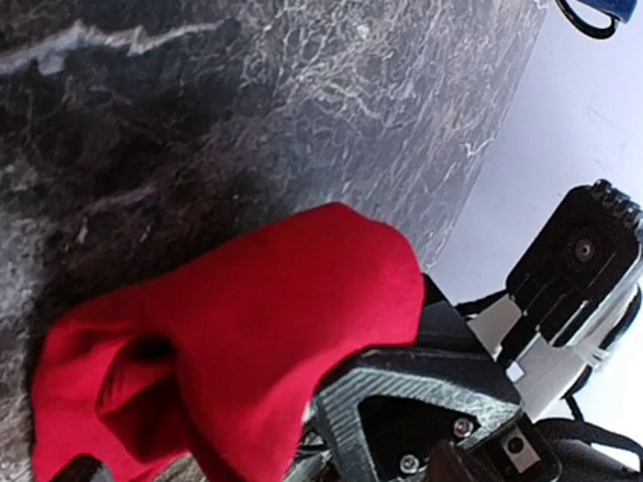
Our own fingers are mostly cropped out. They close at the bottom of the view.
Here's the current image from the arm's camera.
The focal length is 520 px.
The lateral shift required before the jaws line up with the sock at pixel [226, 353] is 0.8cm to the left.
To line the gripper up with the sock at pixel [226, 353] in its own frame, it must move 2.4cm up.
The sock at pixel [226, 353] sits 8.9cm from the camera.
